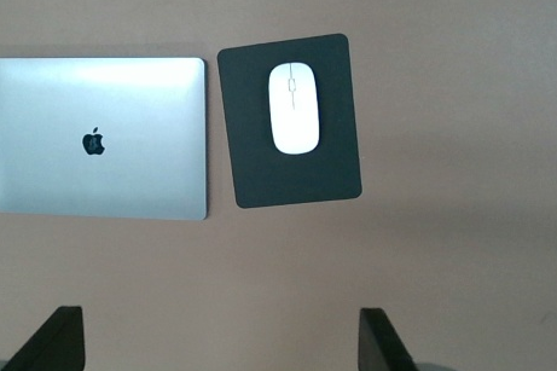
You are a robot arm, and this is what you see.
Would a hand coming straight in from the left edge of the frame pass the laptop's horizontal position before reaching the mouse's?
yes
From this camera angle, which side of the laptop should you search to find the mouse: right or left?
right
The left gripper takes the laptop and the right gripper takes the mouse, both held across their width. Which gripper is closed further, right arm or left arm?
right arm
